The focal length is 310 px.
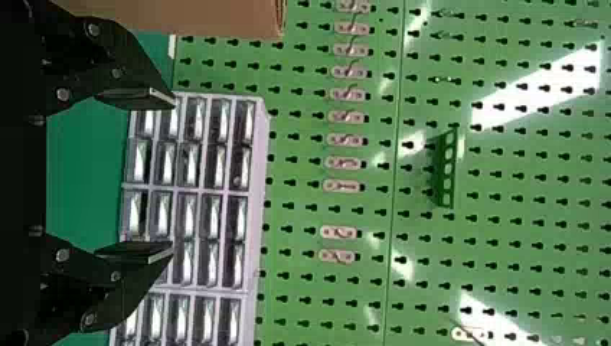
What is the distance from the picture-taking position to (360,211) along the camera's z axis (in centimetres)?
77.3

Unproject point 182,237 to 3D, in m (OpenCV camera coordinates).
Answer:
(-0.229, 0.113, 0.570)

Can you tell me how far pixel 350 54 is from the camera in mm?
765

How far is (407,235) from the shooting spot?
2.491ft

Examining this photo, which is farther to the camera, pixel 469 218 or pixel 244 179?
pixel 469 218

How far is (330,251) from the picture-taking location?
29.31 inches

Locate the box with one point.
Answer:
(188, 16)

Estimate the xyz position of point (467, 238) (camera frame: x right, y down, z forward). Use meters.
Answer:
(0.396, 0.155, 0.764)

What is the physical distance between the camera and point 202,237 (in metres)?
0.571

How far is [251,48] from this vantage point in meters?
0.770

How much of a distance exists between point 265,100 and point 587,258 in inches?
34.42

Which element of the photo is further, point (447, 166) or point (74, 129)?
point (447, 166)

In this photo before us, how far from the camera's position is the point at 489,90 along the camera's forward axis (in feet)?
2.483

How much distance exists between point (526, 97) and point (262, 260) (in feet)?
2.478

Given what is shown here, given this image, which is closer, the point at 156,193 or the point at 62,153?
the point at 62,153

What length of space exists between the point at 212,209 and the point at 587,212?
87.1 cm

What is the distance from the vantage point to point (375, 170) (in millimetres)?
752

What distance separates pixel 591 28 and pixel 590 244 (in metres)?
0.536
